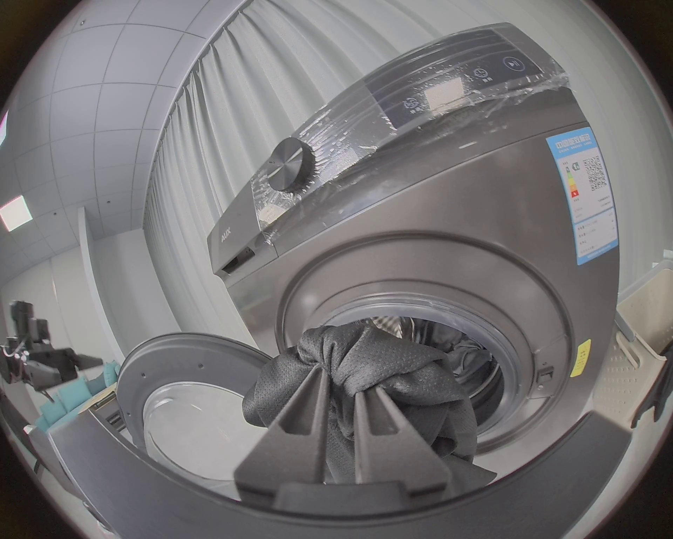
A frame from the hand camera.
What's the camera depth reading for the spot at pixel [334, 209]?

0.178 m

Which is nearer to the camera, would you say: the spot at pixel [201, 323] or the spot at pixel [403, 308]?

the spot at pixel [403, 308]

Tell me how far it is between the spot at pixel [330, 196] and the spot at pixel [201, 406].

0.406 m

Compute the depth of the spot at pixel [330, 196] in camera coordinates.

0.174 m

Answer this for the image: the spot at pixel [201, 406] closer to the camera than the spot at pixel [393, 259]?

no

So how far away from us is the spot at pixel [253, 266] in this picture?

0.277 m

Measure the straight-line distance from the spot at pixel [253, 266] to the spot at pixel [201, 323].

2.183 m

